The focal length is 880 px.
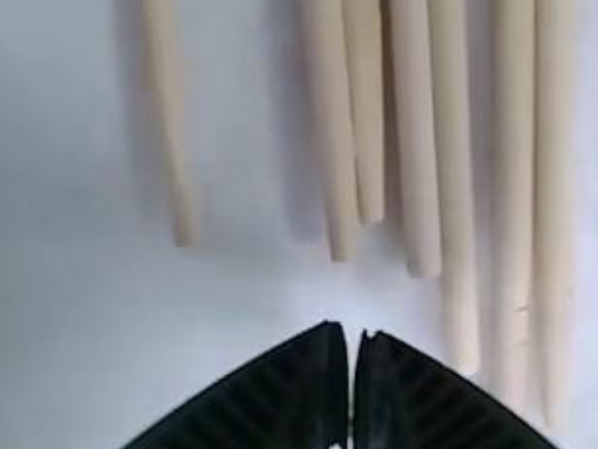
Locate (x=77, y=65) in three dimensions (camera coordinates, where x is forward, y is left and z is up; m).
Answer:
(0.132, 0.032, 0.023)

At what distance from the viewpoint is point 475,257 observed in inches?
5.46

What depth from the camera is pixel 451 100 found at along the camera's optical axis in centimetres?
13.2

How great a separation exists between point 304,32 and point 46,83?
3.8cm

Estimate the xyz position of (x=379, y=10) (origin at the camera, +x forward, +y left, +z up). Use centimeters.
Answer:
(12.9, -1.2, 3.2)

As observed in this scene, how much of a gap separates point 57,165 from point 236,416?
0.050 m

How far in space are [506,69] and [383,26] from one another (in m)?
0.020

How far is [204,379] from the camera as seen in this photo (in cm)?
14.2

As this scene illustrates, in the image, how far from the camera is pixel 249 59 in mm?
133

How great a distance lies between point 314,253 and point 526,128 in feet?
0.125

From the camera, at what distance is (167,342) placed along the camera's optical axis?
140mm

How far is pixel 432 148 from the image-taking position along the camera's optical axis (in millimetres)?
133

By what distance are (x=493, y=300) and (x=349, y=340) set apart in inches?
0.94

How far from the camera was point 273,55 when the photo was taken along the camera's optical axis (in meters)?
0.132

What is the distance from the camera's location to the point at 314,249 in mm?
138

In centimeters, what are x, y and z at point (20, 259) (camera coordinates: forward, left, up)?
(13.8, 4.1, -0.5)

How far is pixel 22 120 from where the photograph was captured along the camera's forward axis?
0.439 feet

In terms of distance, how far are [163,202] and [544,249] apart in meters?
0.060
